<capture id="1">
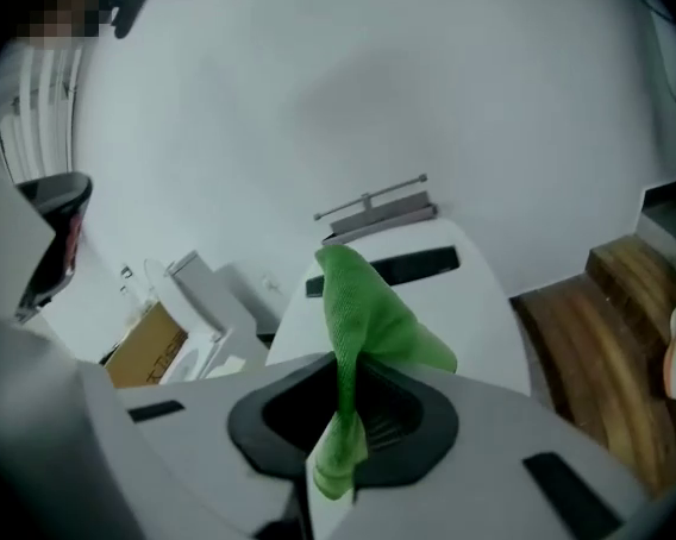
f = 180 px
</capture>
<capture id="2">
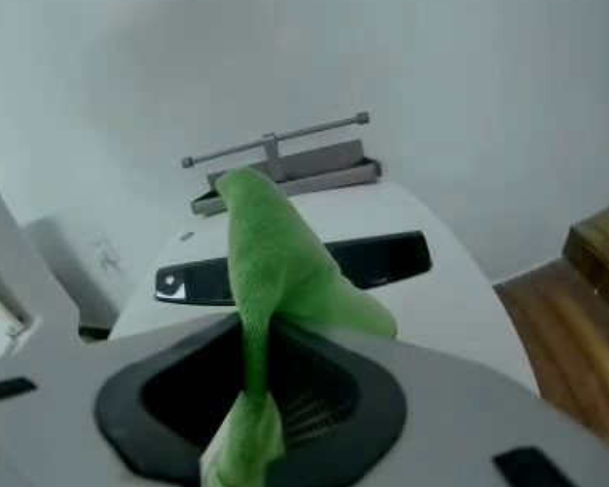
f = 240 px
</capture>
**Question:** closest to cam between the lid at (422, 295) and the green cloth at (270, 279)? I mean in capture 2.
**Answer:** The green cloth

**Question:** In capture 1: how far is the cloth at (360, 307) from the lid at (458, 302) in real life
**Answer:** 0.19 m

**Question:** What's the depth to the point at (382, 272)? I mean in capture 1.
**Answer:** 0.31 m

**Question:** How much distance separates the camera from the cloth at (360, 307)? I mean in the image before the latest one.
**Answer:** 0.10 m

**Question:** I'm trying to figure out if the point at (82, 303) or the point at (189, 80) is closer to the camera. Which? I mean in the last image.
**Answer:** The point at (189, 80)

